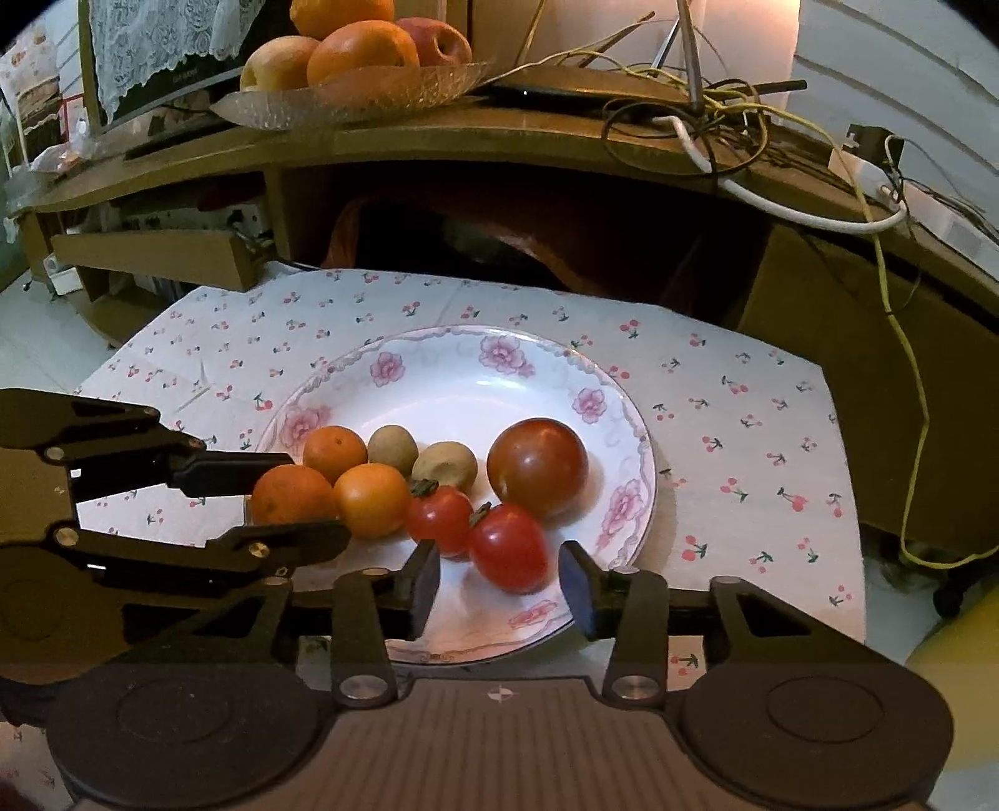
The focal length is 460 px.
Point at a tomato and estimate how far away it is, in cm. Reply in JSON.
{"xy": [509, 548], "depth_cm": 16.5}
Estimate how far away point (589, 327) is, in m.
0.297
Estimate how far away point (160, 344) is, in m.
0.311
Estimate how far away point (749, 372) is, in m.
0.272
